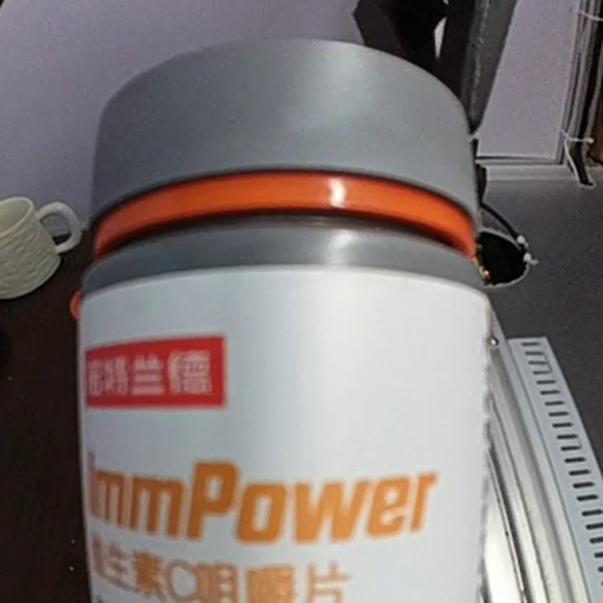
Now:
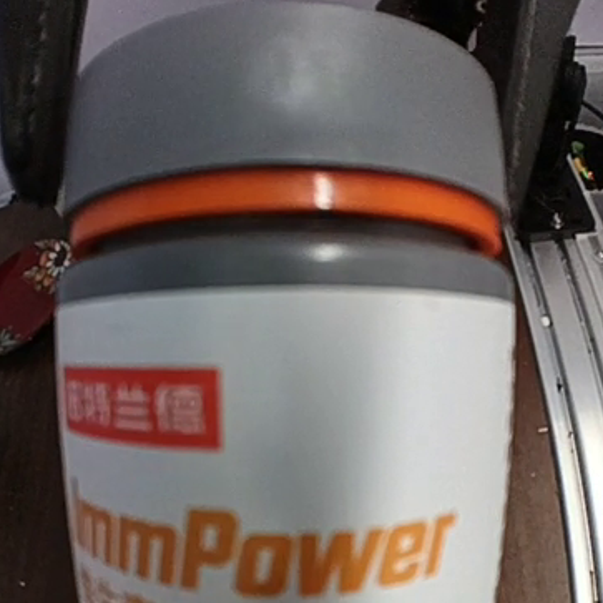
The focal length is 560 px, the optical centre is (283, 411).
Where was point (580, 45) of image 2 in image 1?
[482, 156]
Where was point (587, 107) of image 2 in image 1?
[487, 209]
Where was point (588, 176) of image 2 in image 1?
[484, 273]
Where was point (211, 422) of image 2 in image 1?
moved
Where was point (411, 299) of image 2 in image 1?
moved
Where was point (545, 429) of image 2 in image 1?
hidden
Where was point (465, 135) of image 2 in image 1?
moved
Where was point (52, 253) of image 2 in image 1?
out of view
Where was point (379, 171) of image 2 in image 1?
moved
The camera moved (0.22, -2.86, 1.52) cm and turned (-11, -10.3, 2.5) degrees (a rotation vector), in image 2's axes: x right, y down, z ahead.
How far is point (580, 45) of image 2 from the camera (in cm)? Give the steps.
Match in image 1: (482, 156)
Lens distortion: too large to triangulate
Depth ≈ 51.0 cm
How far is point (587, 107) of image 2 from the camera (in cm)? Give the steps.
Match in image 1: (487, 209)
Lens distortion: too large to triangulate
Depth ≈ 45.7 cm
